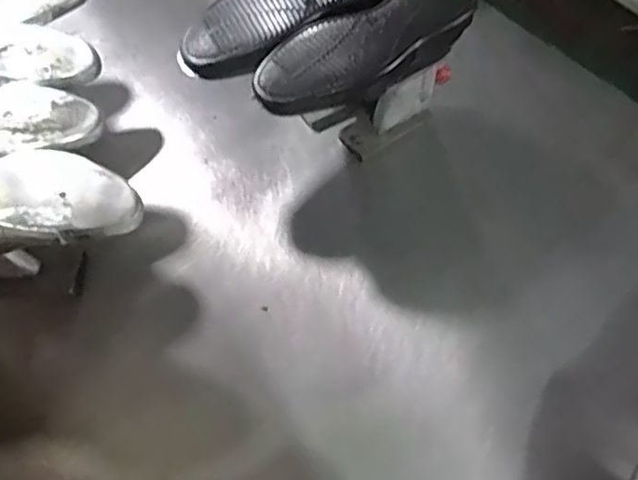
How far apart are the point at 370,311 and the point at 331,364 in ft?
0.262

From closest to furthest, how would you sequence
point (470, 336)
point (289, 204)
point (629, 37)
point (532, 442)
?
point (532, 442) → point (470, 336) → point (289, 204) → point (629, 37)

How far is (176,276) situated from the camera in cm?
71.8

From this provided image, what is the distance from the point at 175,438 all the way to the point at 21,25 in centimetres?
50.8

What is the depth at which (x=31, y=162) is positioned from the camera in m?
0.585

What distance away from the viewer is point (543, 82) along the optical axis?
820 millimetres

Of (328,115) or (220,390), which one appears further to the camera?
(328,115)

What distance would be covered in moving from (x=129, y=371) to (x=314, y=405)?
212 mm

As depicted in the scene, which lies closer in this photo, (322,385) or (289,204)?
(322,385)

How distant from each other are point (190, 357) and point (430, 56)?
0.454 meters

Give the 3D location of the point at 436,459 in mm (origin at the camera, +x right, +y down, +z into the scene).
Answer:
(123, 230, 618)

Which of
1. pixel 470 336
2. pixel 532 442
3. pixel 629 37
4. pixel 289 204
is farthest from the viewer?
pixel 629 37

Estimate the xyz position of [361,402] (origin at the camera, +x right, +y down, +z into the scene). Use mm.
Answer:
(47, 178, 645)

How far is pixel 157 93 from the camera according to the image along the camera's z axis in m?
0.851

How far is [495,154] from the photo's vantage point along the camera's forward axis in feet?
2.629

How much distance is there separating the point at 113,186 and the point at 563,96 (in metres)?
0.615

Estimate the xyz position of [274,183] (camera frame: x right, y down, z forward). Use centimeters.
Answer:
(-6.0, -7.7, 78.6)

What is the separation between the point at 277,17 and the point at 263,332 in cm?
36.5

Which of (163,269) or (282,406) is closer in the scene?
(282,406)

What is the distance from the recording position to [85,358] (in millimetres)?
673

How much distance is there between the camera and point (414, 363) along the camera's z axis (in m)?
0.663

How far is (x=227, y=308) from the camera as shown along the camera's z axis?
699 mm

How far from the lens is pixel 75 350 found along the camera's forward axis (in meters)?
0.676
